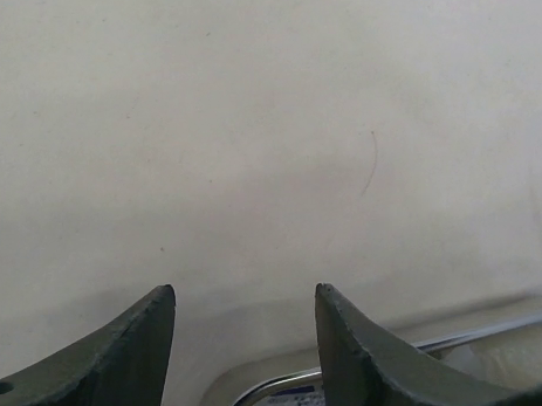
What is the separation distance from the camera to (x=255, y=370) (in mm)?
195

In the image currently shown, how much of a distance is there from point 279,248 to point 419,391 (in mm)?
139

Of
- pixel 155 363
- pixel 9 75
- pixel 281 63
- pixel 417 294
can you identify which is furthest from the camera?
pixel 417 294

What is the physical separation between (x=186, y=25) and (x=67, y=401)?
165 millimetres

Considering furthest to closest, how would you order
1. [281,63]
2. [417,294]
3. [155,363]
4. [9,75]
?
1. [417,294]
2. [281,63]
3. [9,75]
4. [155,363]

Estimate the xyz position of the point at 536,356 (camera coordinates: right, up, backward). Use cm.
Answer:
(14.3, -8.3, -24.2)

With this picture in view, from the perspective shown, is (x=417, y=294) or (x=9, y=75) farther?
(x=417, y=294)

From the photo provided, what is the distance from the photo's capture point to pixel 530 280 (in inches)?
10.11

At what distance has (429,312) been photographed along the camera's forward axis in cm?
23.0

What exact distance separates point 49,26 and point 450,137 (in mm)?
193

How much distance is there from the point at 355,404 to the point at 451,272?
0.563ft

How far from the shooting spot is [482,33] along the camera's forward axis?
0.828 feet

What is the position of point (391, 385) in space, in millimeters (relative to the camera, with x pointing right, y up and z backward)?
(19, -28, -70)

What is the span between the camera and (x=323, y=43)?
21.6cm

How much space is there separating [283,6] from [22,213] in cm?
14.2

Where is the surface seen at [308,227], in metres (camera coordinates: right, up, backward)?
(0.017, -0.011, -0.208)

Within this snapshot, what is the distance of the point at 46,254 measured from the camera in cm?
17.0

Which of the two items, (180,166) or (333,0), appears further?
(333,0)

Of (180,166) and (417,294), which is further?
(417,294)

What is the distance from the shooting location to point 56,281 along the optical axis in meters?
0.17

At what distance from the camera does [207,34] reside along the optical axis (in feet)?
0.64

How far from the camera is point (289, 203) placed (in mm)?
205

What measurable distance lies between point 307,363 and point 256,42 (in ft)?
0.48
